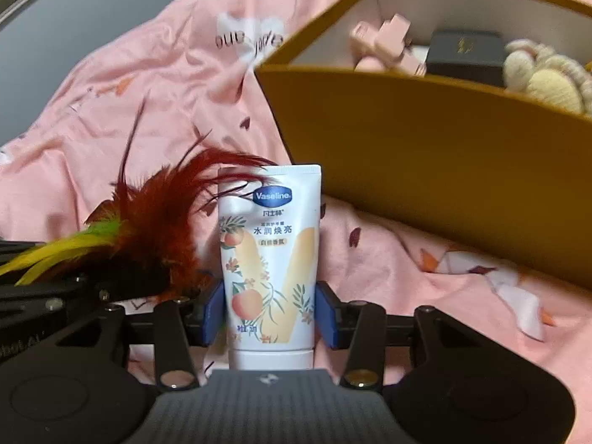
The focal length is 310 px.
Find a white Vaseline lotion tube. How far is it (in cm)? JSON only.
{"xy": [270, 249], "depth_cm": 13.0}
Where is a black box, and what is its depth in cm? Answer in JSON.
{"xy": [464, 50], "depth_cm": 20.9}
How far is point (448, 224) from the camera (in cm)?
16.9
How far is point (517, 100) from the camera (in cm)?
8.9
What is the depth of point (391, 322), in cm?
8.8
